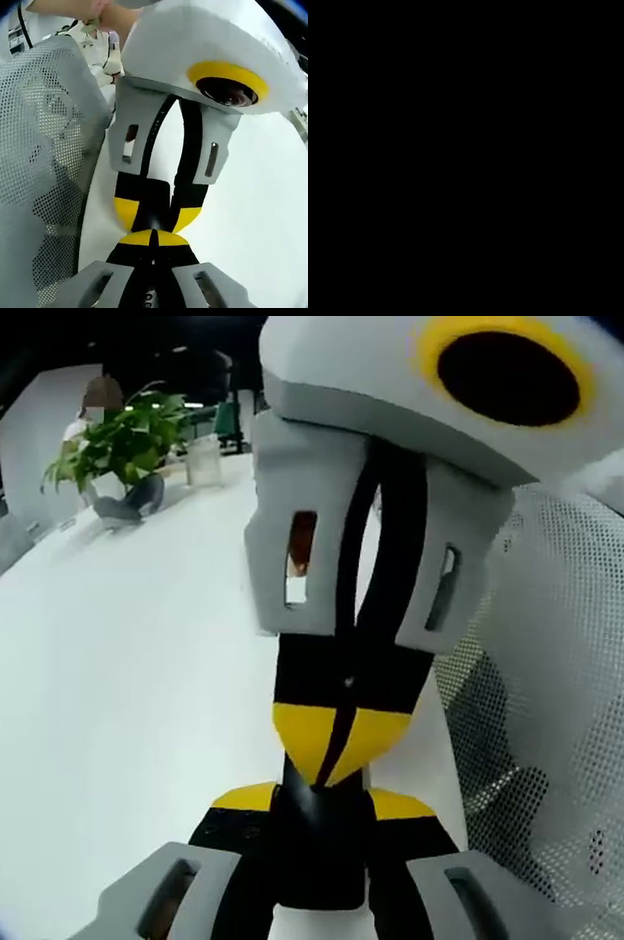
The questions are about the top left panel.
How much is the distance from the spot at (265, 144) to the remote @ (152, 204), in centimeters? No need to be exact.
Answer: approximately 35 cm
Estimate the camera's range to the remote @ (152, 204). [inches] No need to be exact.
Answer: approximately 5 in
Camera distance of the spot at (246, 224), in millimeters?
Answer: approximately 155 mm
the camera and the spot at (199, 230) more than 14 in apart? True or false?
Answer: false
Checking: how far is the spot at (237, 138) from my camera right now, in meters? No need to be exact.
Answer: approximately 0.26 m
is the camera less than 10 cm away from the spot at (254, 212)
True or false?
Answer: false
